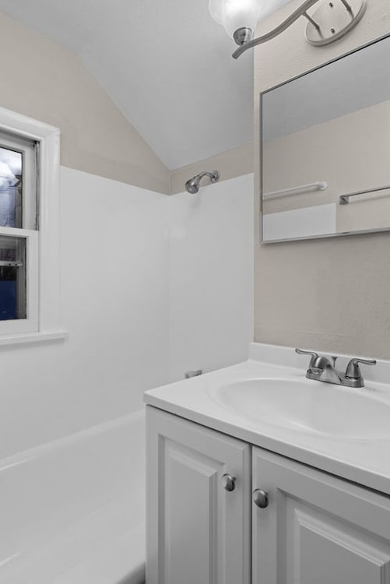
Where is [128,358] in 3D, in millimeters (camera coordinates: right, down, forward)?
(-385, 388, 2082)

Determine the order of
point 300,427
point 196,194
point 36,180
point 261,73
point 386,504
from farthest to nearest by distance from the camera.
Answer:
point 196,194, point 36,180, point 261,73, point 300,427, point 386,504

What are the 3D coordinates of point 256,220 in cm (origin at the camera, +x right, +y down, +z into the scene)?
(25, -29, 143)

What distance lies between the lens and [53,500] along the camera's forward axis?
1602 millimetres

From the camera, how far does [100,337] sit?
195 centimetres

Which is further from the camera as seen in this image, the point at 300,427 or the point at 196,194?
the point at 196,194

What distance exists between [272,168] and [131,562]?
1.42m

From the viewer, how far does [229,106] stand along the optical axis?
173 cm

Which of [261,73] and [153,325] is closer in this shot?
[261,73]

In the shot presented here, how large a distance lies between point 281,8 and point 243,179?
71 cm

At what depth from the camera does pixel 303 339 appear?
1.29m

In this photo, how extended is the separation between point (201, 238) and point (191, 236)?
0.08m

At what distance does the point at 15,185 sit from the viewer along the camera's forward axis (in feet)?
5.51

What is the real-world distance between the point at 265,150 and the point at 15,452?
5.56ft

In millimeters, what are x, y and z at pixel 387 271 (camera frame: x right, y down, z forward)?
(609, -66, 1095)

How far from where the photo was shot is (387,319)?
1097 millimetres

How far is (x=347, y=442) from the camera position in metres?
0.69

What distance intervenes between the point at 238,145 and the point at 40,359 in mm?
1462

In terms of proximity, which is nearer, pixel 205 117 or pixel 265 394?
pixel 265 394

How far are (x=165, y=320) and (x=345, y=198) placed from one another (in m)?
1.39

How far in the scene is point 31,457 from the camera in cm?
162

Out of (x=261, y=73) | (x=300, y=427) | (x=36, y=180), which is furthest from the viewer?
(x=36, y=180)

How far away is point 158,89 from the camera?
1822mm
